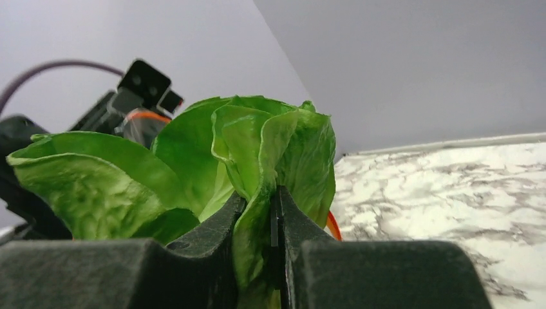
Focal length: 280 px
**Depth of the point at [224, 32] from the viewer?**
~78.0 cm

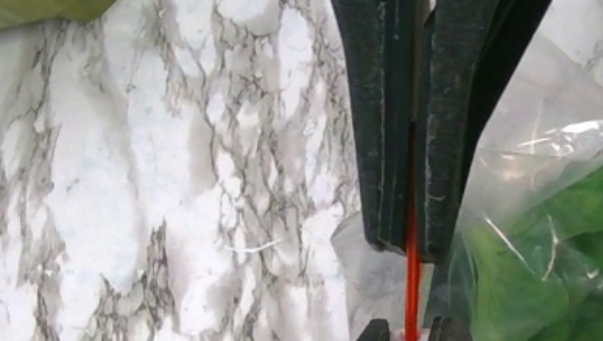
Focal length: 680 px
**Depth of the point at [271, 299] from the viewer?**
~41.9 cm

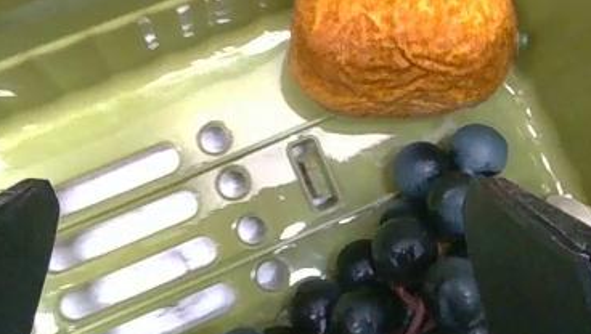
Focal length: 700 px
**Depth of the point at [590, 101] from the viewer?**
~20.3 cm

